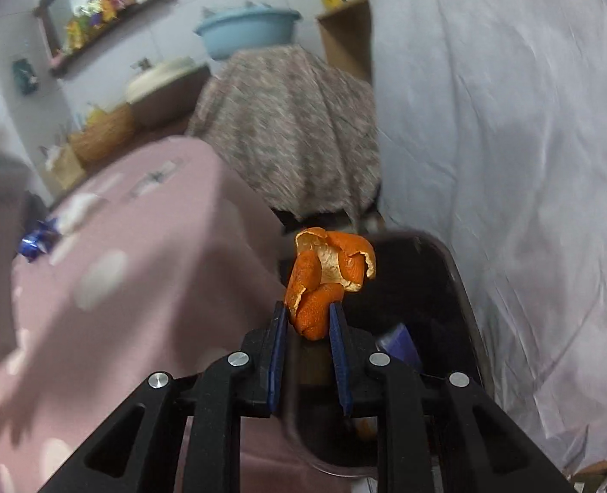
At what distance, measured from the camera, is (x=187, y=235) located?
0.666 feet

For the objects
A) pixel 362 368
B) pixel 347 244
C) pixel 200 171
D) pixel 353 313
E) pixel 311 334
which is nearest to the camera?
pixel 362 368

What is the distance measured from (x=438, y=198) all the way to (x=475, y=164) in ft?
0.479

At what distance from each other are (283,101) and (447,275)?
606 mm

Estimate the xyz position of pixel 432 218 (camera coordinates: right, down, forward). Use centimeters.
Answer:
(23.6, -5.2, 44.4)

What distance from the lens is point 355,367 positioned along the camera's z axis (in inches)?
3.06

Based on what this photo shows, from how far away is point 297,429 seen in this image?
0.716 ft

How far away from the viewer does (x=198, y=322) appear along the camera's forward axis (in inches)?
6.33

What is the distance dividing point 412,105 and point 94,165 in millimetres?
1033

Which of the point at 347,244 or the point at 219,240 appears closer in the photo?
the point at 347,244

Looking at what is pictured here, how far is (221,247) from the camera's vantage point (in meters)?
0.199

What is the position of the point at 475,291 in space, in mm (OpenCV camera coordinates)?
(231, 61, 299)

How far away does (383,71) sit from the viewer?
1.336 ft

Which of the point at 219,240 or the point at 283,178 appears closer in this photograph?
the point at 219,240

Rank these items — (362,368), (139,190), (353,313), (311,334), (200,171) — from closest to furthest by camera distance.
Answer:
(362,368) → (311,334) → (200,171) → (139,190) → (353,313)

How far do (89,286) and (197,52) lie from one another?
110.3 cm

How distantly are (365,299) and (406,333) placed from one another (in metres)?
0.138

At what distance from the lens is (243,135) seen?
700mm

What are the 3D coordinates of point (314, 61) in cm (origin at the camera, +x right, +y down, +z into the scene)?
(3.0, -51.8, 60.9)

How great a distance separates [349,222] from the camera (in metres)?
1.015

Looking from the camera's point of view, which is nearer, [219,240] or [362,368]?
[362,368]

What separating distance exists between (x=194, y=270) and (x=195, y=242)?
31mm

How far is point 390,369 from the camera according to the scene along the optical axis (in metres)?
0.071
